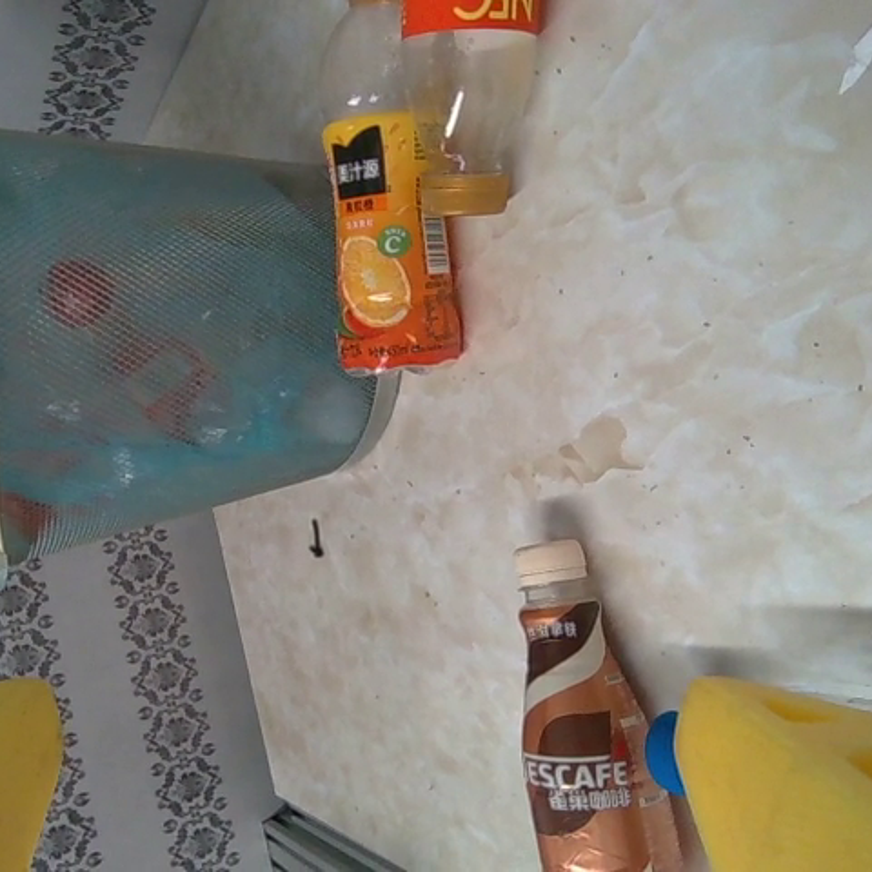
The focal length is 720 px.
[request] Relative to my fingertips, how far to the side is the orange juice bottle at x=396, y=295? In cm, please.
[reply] right by 1.7
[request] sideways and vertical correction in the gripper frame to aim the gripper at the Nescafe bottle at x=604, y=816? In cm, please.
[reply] right by 9.7 / down by 18.8
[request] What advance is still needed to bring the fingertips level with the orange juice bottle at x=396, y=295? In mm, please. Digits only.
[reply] 279
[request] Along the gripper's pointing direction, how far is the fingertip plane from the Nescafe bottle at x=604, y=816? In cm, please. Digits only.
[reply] 12.3
